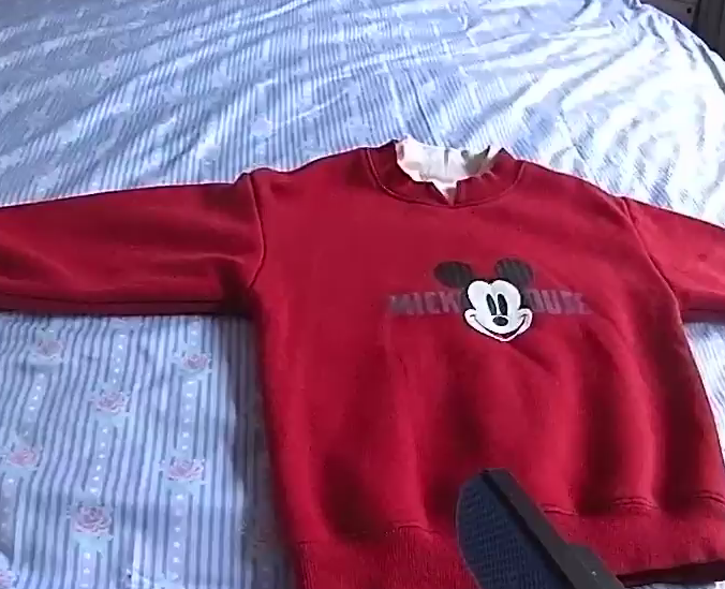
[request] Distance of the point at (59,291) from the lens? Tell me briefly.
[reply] The z-distance from the camera to the point at (59,291) is 449 mm.
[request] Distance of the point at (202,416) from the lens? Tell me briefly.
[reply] The z-distance from the camera to the point at (202,416) is 415 mm.
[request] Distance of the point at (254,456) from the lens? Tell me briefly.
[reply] The z-distance from the camera to the point at (254,456) is 402 mm.
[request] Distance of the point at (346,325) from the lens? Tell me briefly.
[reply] The z-distance from the camera to the point at (346,325) is 485 mm.
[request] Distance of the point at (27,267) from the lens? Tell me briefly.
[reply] The z-distance from the camera to the point at (27,267) is 456 mm.
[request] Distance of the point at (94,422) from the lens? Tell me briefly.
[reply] The z-distance from the camera to the point at (94,422) is 394 mm.
